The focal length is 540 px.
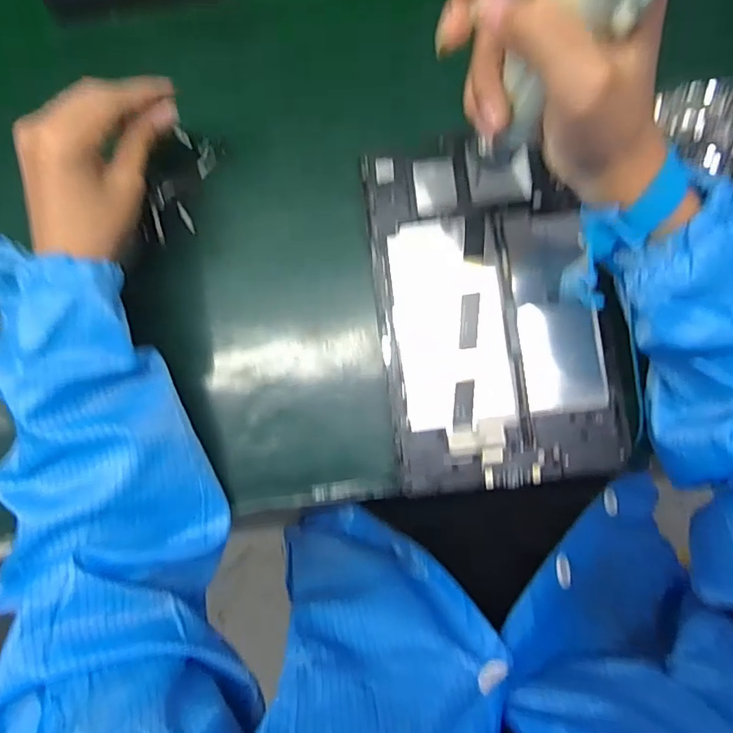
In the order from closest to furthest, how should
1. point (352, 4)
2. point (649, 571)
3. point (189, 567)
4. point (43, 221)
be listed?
point (43, 221) < point (189, 567) < point (352, 4) < point (649, 571)

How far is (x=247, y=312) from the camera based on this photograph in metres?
0.474

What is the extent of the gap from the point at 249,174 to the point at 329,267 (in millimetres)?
106

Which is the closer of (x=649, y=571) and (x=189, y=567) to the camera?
(x=189, y=567)

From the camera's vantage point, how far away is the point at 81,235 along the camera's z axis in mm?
319

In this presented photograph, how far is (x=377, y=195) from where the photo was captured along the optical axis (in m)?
0.382

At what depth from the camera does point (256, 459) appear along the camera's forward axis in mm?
401

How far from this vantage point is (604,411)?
35.3 cm

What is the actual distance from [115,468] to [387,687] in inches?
8.35

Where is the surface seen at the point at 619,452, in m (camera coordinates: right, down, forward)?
(0.166, 0.057, 0.353)

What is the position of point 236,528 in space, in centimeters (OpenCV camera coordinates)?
(-28.2, 35.4, 116.9)

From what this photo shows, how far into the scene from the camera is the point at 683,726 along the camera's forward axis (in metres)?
0.259

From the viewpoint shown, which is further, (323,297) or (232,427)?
(323,297)

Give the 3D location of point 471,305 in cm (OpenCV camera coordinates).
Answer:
(7.3, -4.2, 37.1)

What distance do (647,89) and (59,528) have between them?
397 mm

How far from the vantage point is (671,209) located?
25.2cm

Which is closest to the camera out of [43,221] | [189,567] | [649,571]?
[43,221]

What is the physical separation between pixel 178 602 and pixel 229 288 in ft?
0.813

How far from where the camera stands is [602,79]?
0.197 m

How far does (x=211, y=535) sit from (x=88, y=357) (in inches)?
5.94

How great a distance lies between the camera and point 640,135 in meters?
0.235

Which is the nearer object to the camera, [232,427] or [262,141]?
[232,427]
